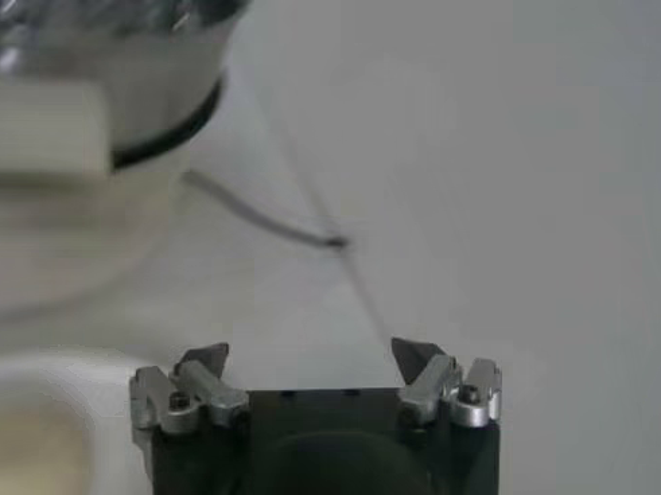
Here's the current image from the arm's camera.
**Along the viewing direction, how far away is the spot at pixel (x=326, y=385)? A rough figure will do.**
~0.38 meters.

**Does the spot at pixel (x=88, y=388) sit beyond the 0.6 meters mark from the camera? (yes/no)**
No.

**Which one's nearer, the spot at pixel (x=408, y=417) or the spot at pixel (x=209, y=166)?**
The spot at pixel (x=408, y=417).

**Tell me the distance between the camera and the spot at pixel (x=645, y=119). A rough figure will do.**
~0.50 meters.

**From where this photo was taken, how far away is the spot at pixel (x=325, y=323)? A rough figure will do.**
~0.41 meters.

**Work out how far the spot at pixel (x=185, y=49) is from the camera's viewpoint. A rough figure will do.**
~0.20 meters.

